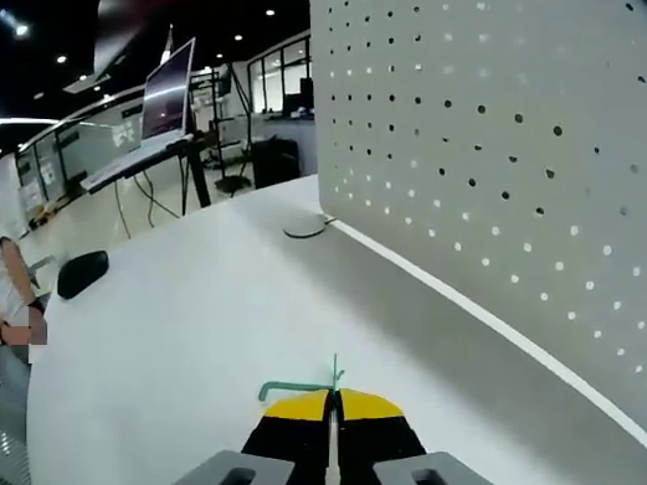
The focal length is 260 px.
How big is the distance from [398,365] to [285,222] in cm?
23.4

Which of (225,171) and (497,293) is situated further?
(225,171)

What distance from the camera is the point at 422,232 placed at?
0.686ft

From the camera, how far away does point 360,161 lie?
9.54 inches

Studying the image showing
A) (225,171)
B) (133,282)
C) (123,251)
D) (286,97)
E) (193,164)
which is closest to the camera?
(133,282)

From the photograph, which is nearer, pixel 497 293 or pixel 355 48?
pixel 497 293

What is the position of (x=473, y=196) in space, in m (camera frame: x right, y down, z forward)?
(0.102, -0.034, 0.157)

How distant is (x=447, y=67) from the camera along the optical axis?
0.436 feet

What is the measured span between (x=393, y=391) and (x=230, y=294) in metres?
0.159

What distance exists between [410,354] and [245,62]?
6.919m

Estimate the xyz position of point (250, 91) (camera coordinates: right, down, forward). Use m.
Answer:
(-1.759, -3.665, 5.367)

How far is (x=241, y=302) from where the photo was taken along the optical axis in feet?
0.700

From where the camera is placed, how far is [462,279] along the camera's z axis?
18.6 centimetres

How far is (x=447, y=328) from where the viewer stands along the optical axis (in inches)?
6.86

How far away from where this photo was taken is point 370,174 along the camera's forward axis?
23.7 cm

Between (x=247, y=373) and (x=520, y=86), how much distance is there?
0.814ft

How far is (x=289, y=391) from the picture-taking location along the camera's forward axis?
0.463ft

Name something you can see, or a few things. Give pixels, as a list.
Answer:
- green hook (301,387)
